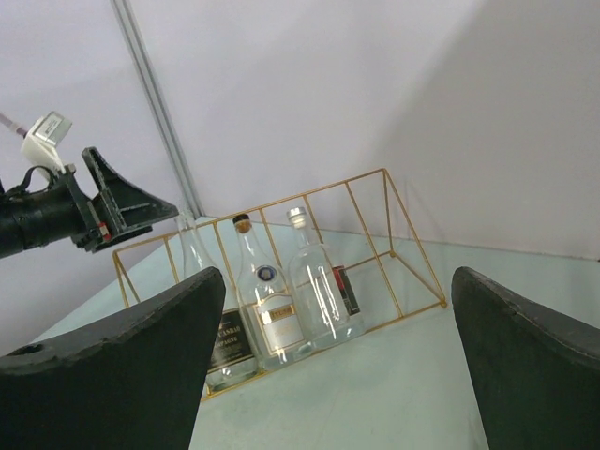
(1) in the picture how much farther away the point at (544, 174) is than the point at (399, 377)
(a) 6cm (b) 12cm
Solution: (b) 12cm
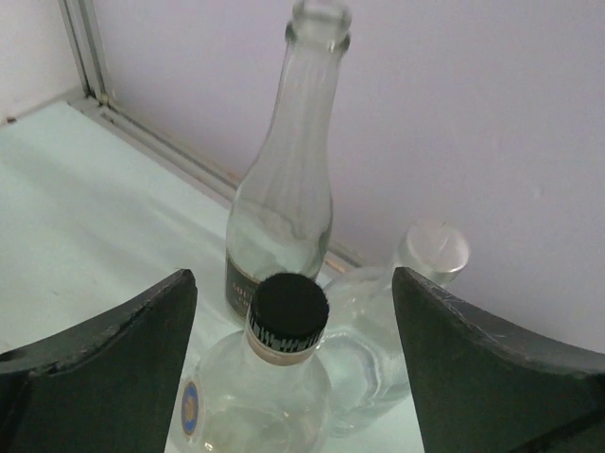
(2) in the picture how much farther away the point at (129, 125) is than the point at (113, 242)
(a) 8cm (b) 45cm (c) 26cm (d) 15cm
Solution: (d) 15cm
